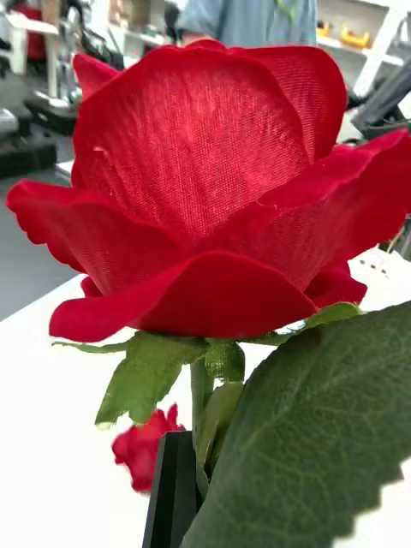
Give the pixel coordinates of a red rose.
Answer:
(206, 188)

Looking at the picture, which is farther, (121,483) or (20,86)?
(20,86)

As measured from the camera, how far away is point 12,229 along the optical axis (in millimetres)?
1935

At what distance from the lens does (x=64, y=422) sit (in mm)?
398

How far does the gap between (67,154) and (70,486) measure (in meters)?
3.12

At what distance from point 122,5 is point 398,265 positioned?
642.2cm

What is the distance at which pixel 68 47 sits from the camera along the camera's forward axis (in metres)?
3.24

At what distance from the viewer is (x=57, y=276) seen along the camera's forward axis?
5.619ft

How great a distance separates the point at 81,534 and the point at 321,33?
5.64 m

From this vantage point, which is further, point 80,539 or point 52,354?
point 52,354

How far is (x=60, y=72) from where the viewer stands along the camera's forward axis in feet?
11.37

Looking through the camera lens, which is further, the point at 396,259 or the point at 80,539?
the point at 396,259

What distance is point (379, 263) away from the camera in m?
0.74

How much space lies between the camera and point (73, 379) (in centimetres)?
44.5

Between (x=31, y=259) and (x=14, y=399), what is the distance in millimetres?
1544

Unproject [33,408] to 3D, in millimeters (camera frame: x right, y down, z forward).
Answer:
(-205, 163, 403)

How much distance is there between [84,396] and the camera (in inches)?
16.99

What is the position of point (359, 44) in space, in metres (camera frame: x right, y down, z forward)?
(2.023, -2.999, 4.318)
